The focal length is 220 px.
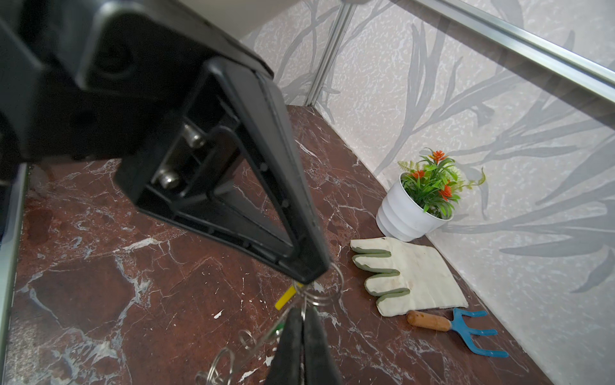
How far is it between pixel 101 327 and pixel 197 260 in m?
0.114

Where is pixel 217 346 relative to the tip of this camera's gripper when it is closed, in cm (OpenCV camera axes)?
(-9.8, 12.2, 16.7)

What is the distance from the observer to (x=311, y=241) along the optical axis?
0.084m

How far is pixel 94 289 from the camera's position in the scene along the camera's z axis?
25.1cm

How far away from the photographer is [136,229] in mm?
311

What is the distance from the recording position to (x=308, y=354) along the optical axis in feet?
0.219

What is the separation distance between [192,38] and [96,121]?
36mm

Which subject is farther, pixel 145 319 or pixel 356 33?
pixel 356 33

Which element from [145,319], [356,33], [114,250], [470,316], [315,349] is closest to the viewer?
[315,349]

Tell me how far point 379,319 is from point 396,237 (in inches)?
7.17

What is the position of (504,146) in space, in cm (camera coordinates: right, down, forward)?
(44.0, -9.6, 46.4)

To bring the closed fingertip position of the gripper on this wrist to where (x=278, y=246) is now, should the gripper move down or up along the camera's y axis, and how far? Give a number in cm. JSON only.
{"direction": "up", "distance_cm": 3.0}

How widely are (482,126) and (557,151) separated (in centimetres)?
12.7

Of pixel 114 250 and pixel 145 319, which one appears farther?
pixel 114 250

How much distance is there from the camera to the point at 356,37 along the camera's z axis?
695 millimetres

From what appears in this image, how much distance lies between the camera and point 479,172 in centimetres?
50.3

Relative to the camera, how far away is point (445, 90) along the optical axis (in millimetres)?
532

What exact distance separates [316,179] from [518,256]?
466mm

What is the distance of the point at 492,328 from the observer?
1.474ft

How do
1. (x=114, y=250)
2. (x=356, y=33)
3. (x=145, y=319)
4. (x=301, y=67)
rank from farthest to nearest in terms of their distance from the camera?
(x=301, y=67)
(x=356, y=33)
(x=114, y=250)
(x=145, y=319)

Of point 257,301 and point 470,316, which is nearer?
point 257,301

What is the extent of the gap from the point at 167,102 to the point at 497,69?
64.1 centimetres

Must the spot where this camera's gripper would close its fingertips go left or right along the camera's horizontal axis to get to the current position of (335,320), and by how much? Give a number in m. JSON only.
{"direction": "right", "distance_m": 0.058}

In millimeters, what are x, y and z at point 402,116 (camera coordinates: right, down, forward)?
(296, -208, 619)

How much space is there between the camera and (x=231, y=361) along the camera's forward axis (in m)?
0.255

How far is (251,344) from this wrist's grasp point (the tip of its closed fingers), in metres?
0.230

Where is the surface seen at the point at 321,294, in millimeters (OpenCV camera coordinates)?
(35, 152, 354)
